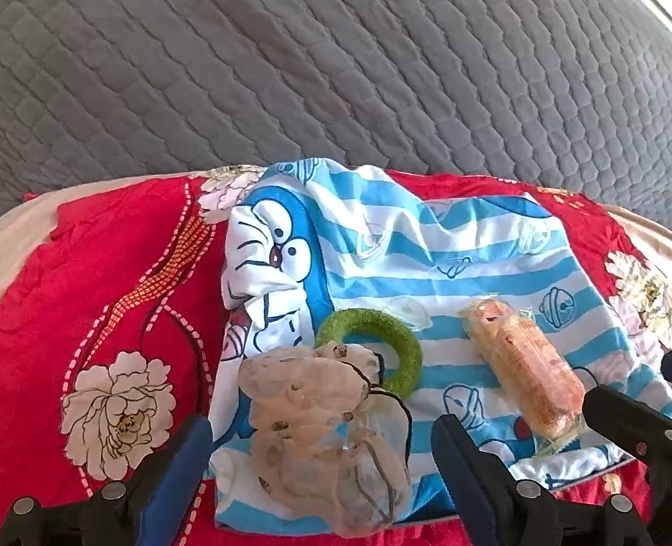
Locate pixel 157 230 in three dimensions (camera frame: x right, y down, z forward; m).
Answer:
(-0.175, -0.047, 0.313)

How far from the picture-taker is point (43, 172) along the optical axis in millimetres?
396

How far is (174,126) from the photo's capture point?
428 mm

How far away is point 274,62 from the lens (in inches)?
16.08

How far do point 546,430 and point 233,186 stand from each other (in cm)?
37.7

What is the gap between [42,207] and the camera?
0.359m

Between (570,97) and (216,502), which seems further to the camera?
(570,97)

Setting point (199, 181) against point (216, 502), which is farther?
point (199, 181)

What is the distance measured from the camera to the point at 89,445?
0.521 feet

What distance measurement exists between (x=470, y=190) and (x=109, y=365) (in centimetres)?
43.1

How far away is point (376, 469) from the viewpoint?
0.127 meters

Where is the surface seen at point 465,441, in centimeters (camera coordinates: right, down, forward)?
(4.0, 4.9, 9.1)

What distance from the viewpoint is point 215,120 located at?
17.30 inches

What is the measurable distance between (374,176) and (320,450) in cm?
21.6

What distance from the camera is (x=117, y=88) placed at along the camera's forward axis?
0.371m

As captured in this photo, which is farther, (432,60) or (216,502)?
(432,60)

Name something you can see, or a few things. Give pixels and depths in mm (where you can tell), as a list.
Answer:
- green fuzzy ring [376,351]
- blue-and-white striped cartoon cloth [386,277]: 295 mm
- wrapped orange snack [522,373]: 177 mm
- grey quilted cover [330,62]: 419 mm
- bedspread [19,334]
- crumpled sheer pouch [324,436]: 128 mm

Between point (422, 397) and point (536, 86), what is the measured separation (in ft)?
1.839
